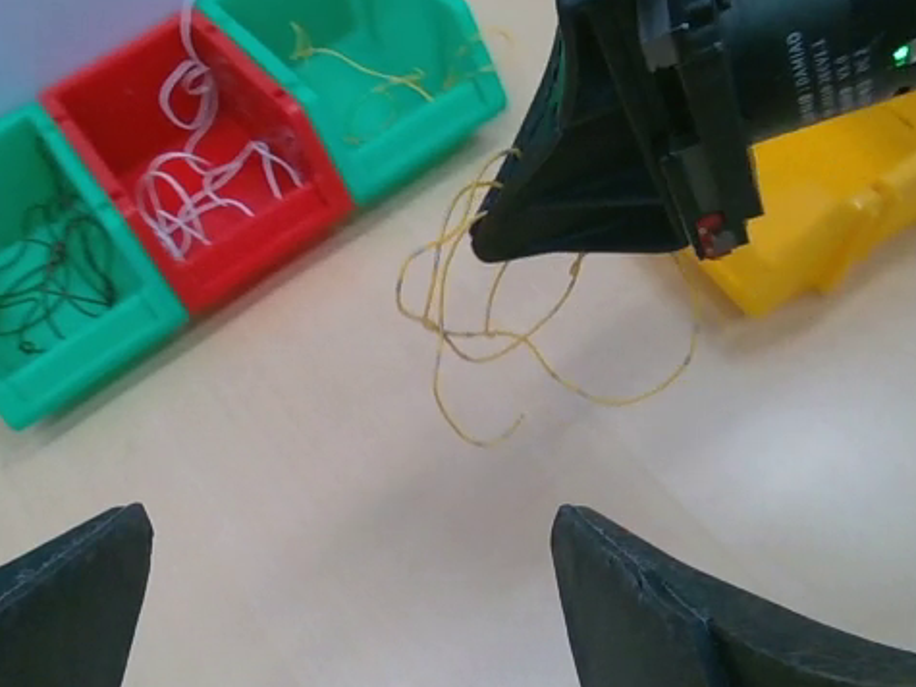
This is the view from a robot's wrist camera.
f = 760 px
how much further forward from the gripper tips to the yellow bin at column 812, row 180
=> That'd be 12.3 inches.
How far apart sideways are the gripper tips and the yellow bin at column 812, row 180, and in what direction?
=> It's 10.3 inches to the right.
